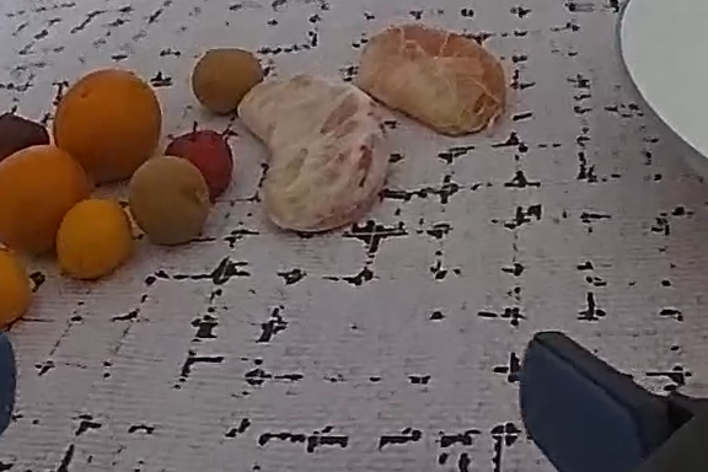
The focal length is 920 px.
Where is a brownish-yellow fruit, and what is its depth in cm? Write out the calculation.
Pixel: (166, 193)
Opposite edges: (170, 155), (170, 245)
Size in the image = 245 - 155 = 90 px
Actual size: about 2.9 cm
Distance from the camera = focal length * actual size / size in the image = 920 * 2.9 / 90 = 29.6 cm
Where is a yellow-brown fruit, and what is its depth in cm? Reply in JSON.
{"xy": [112, 116], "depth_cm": 32.6}
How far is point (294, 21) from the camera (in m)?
0.41
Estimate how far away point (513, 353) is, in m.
0.22
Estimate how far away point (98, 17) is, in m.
0.47
